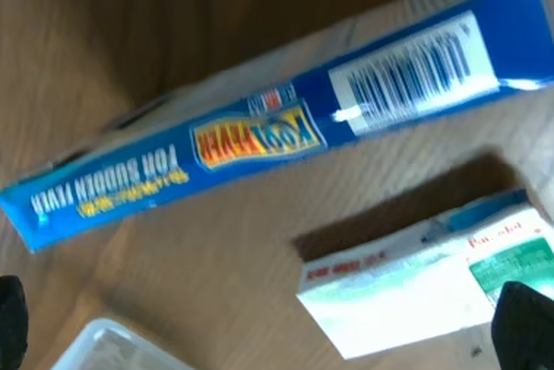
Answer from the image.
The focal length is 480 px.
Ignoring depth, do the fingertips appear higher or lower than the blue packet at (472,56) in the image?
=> In the image, the fingertips appear lower than the blue packet at (472,56).
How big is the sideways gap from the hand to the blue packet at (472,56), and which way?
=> Lining my fingers up with the blue packet takes a sideways move of 1.8 in right.
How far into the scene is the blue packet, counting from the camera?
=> The estimated depth of the blue packet from the camera is 4.1 in.
